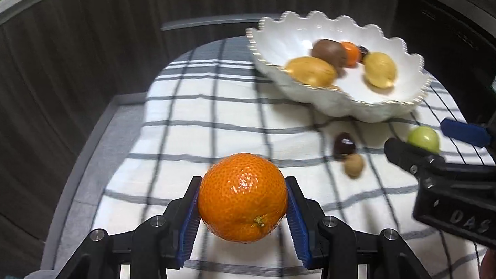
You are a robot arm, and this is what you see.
Width across the mandarin near [242, 195], please. -> 4.1 cm
Is the mandarin near [242, 195] nearer to the camera than the white scalloped bowl, or the other way round? -> the mandarin
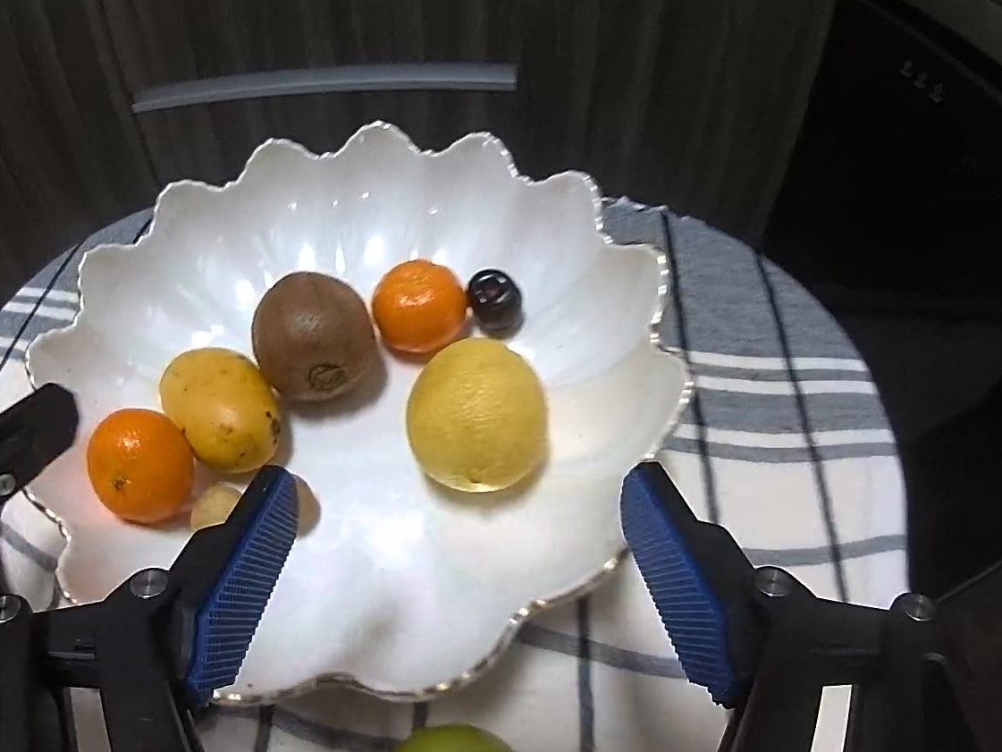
Width across the kiwi, please. -> 5.3 cm
Is the white scalloped bowl nearer to the camera than the black appliance near [914, 215], or the other way round? -> the white scalloped bowl
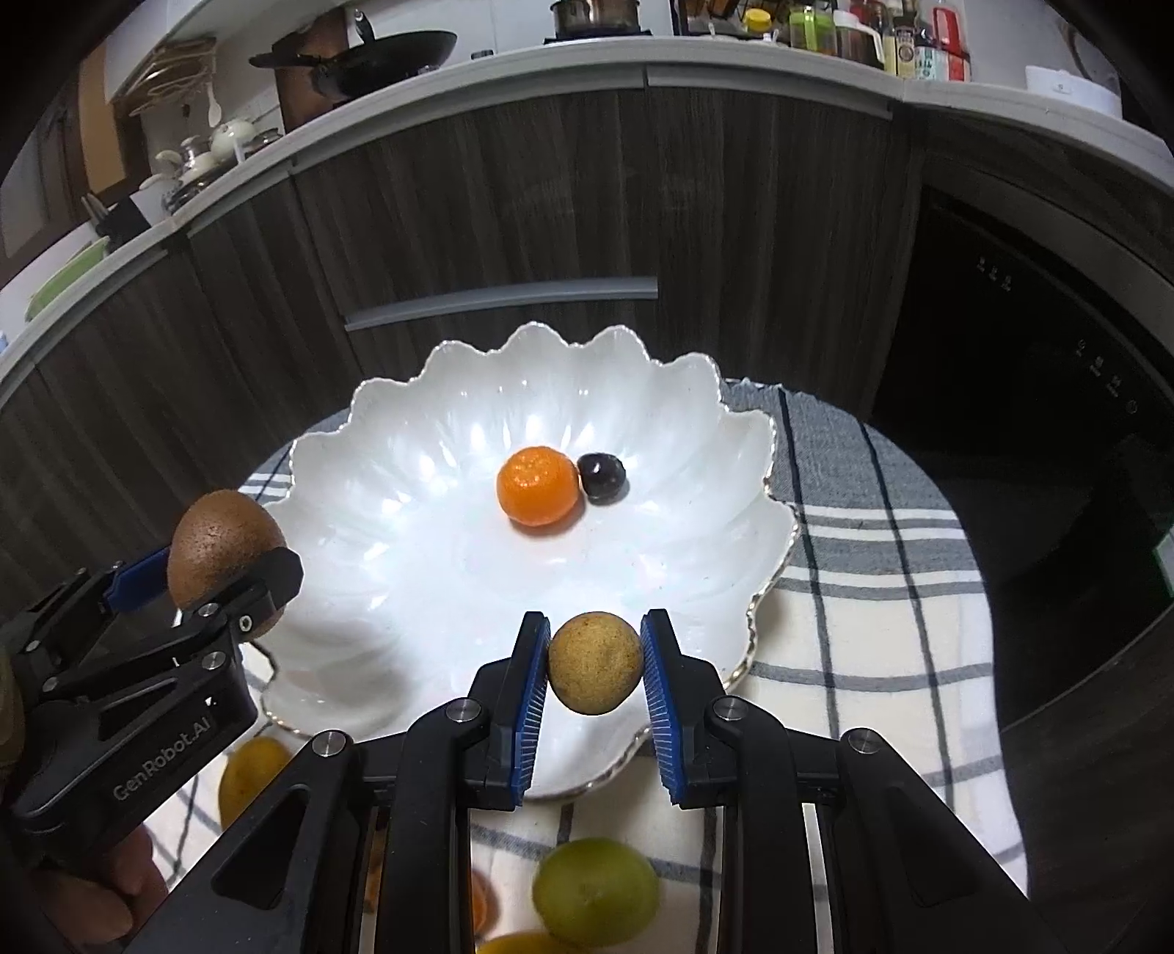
Width across the dark cherry, please. -> 2.6 cm
Is the green fruit near [596, 892] nearer to the camera than the white scalloped bowl, or the other way round? -> the green fruit
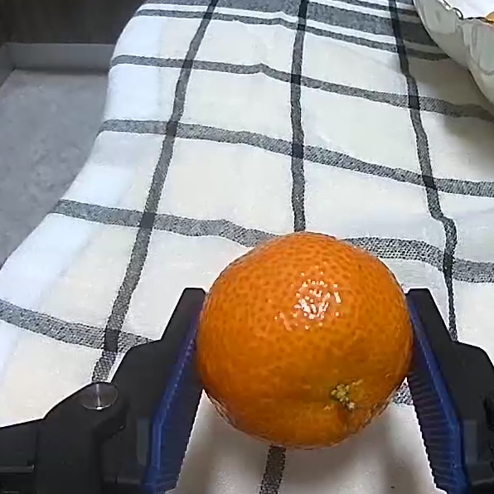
Is the checked cloth nearer to the camera than the mandarin near [303, 339], or the other way round? -> the mandarin
